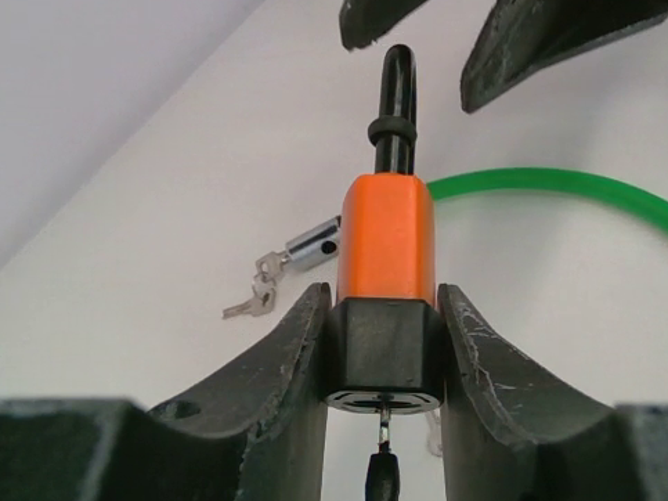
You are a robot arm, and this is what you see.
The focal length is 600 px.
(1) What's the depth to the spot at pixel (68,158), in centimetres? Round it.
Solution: About 68 cm
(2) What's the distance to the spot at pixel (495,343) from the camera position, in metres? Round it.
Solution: About 0.10 m
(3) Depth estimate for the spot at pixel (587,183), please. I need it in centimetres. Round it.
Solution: About 32 cm
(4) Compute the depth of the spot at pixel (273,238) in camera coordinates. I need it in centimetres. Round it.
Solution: About 44 cm
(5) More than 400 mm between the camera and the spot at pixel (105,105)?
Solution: Yes
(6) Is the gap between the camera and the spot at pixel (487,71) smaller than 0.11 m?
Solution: No
